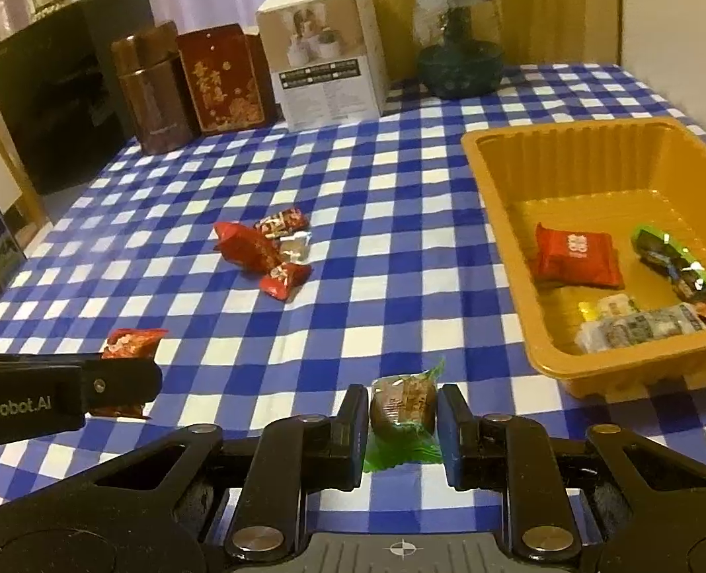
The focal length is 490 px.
Question: Checking: how far is the red packet seen at x=576, y=256 from my camera right now, in mm? A rough figure will do. Number only.
Answer: 322

Question: Check whether the distance from the camera to the green-wrapped sweet seen at x=404, y=406 is below 80 millimetres. Return a boolean.
Answer: False

Question: The green-wrapped sweet seen at x=404, y=406 from the orange tray seen at x=562, y=143, distance, in mm? A rough figure will do. Number only.
Answer: 354

